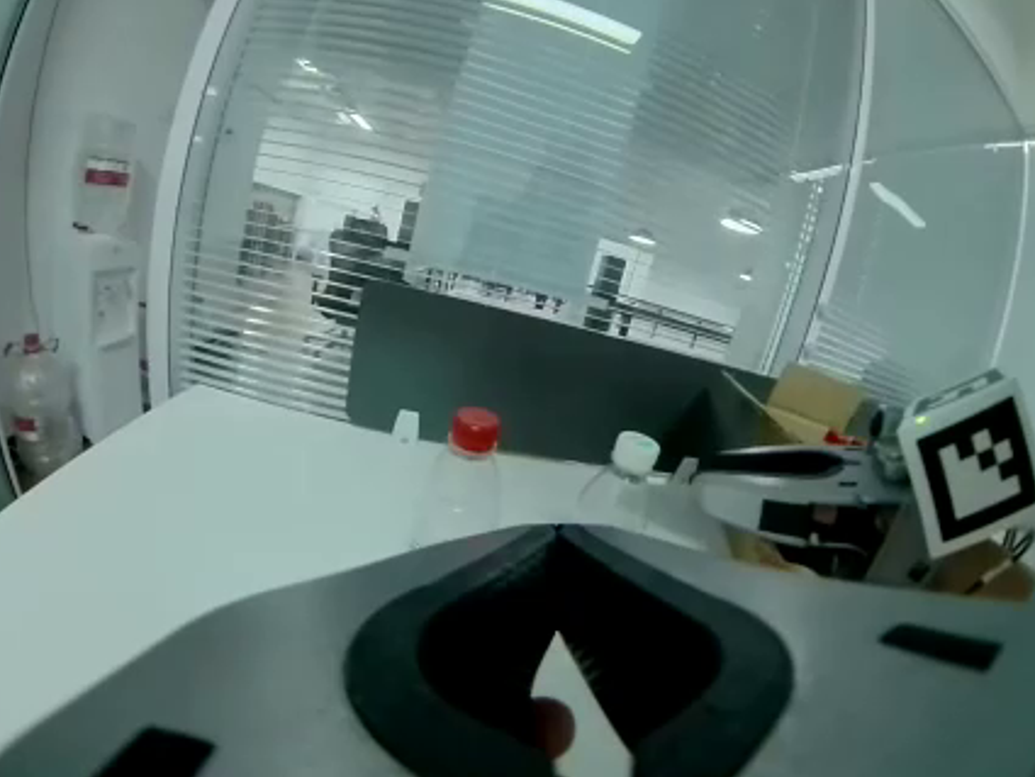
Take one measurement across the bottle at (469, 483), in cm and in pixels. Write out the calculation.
Physical size ≈ 4.7 cm
Edges: (432, 474), (499, 490)
Apparent size = √((499 - 432)² + (490 - 474)²) = 69 px
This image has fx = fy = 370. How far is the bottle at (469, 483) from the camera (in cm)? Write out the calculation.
Depth = focal length · physical size / apparent size = 370 · 4.7 / 69 = 25.2 cm
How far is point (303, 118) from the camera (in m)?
0.483
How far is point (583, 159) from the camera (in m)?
0.595
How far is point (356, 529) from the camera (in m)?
0.365
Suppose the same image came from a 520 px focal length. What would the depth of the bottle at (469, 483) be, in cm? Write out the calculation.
Depth = focal length · physical size / apparent size = 520 · 4.7 / 69 = 35.4 cm
